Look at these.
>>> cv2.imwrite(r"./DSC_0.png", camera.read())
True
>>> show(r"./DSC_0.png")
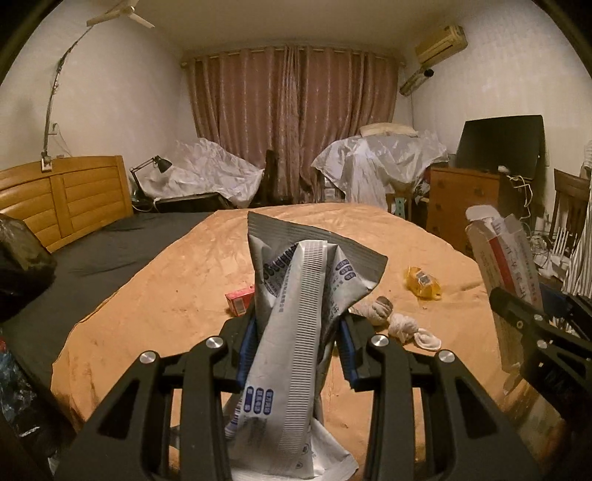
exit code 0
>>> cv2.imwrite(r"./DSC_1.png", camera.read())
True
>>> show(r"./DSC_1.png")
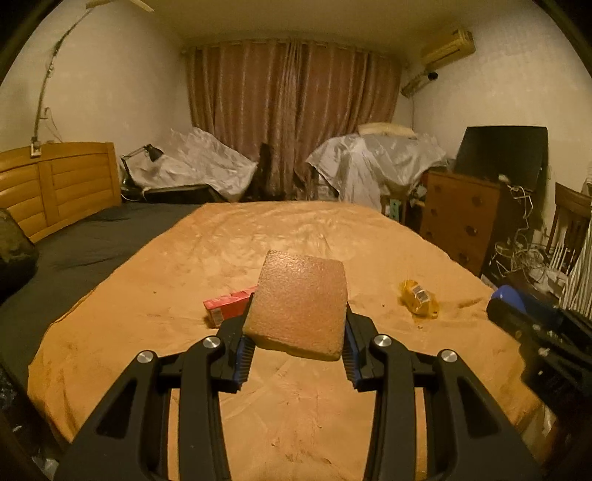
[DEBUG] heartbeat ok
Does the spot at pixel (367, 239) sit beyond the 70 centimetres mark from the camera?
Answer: yep
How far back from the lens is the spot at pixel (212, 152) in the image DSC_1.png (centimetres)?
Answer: Depth: 212.6 centimetres.
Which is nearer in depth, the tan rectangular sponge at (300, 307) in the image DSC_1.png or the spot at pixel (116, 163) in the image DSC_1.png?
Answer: The closer one is the tan rectangular sponge at (300, 307) in the image DSC_1.png.
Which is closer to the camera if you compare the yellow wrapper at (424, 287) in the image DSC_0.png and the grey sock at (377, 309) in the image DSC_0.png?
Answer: the grey sock
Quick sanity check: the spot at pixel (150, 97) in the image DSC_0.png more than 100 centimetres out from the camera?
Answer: yep
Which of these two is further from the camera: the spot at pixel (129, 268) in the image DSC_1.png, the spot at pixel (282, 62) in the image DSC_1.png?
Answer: The spot at pixel (282, 62) in the image DSC_1.png, it's more distant.
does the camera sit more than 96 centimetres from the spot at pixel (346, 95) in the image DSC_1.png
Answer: yep
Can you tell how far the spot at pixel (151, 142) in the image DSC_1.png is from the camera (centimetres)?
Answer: Looks like 183.5 centimetres.
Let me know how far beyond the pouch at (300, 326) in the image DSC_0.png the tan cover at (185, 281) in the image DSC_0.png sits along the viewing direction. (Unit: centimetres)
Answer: 46.0 centimetres farther.
